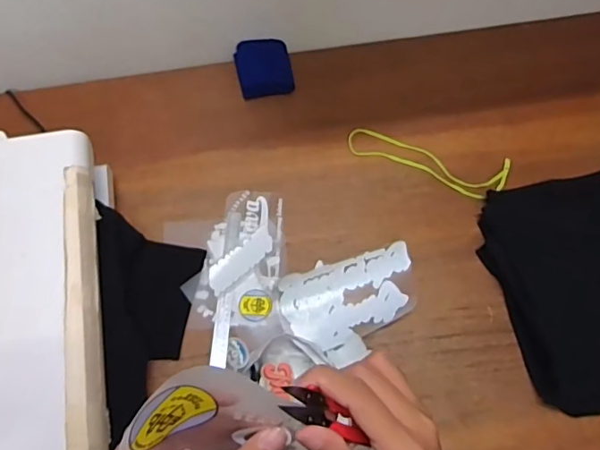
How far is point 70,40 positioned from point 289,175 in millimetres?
529

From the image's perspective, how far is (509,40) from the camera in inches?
42.89

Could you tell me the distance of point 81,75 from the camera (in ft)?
3.468

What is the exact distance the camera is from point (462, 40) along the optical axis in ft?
3.622

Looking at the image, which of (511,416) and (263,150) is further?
(263,150)

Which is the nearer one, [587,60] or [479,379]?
[479,379]

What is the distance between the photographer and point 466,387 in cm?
81.9

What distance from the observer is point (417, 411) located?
0.307 m

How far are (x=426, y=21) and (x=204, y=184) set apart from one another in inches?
23.80

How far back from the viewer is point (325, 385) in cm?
29.8

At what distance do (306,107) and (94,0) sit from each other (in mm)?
465

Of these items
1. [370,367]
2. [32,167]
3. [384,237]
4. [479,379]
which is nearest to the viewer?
[370,367]

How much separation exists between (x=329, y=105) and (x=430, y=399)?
0.586 meters

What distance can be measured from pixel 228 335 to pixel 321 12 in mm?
701

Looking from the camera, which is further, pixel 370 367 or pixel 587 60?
pixel 587 60

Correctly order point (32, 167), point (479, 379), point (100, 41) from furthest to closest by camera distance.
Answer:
1. point (100, 41)
2. point (479, 379)
3. point (32, 167)

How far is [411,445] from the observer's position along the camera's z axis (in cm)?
28.1

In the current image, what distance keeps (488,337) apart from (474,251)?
153mm

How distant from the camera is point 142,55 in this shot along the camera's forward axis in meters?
1.068

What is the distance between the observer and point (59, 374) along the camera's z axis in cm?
63.7

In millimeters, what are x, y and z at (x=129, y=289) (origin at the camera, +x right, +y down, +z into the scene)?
(-278, 105, 817)

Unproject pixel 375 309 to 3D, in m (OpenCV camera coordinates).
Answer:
(0.127, 0.142, 0.861)

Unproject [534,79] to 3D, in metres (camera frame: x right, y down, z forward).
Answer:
(0.488, -0.304, 1.067)
